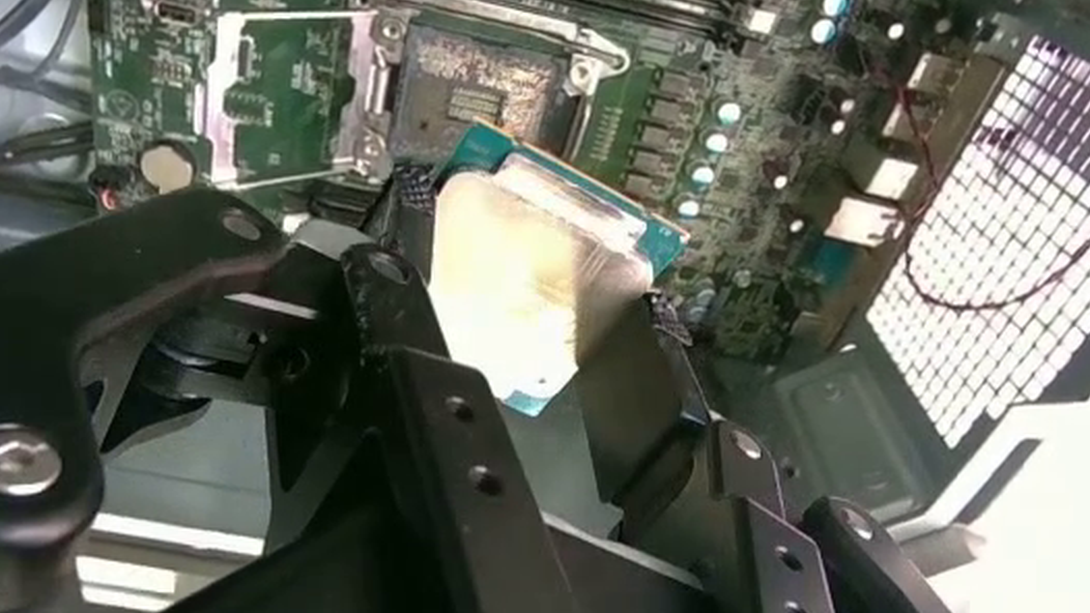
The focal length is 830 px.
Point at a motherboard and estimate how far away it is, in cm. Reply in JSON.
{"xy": [682, 11], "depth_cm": 28.7}
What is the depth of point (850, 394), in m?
0.298
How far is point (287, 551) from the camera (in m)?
0.071
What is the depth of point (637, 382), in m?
0.140
